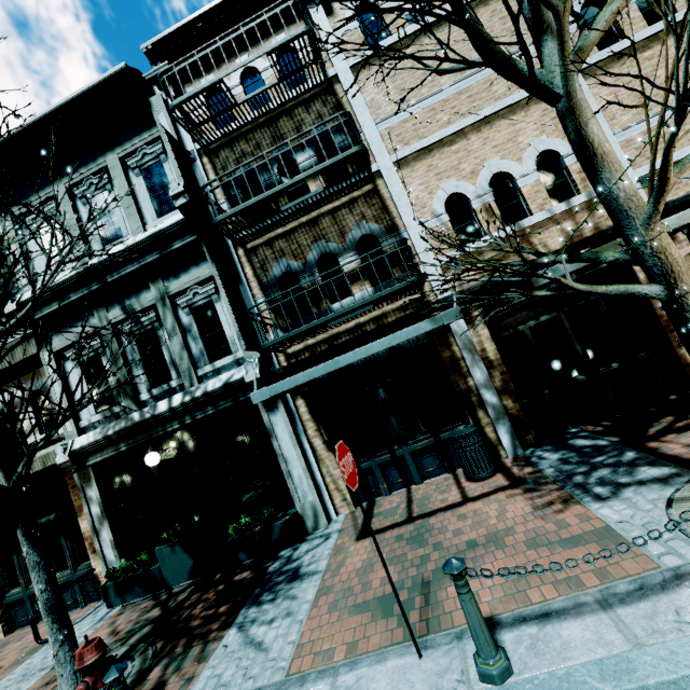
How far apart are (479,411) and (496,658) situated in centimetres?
477

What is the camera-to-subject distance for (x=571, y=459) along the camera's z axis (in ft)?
18.5

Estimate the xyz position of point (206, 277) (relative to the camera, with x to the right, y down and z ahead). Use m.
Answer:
(-3.18, -1.55, 7.92)

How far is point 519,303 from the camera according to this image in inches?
282

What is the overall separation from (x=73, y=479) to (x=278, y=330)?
6.15 metres

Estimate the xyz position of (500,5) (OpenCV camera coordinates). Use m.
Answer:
(3.32, -7.23, 7.36)

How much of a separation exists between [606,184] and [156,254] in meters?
8.21

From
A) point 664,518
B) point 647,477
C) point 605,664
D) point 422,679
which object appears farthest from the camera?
point 647,477

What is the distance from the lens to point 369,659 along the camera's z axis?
3.32 m

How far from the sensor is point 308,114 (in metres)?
7.96

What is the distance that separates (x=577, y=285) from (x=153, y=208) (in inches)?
353

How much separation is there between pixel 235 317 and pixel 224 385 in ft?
5.21

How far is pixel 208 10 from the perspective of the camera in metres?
8.09

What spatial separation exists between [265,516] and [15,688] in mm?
4488

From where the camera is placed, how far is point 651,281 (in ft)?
10.8

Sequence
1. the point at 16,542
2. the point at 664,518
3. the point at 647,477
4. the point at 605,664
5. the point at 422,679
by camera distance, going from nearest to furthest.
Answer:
the point at 605,664 < the point at 422,679 < the point at 664,518 < the point at 647,477 < the point at 16,542

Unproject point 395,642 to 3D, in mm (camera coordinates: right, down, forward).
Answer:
(499, 2954, 3432)

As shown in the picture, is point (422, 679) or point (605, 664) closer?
point (605, 664)

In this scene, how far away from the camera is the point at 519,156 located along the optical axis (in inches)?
281

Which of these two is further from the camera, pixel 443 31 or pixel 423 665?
pixel 443 31

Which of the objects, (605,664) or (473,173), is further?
(473,173)

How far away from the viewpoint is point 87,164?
8555 millimetres

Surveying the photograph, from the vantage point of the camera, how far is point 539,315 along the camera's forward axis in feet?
23.4
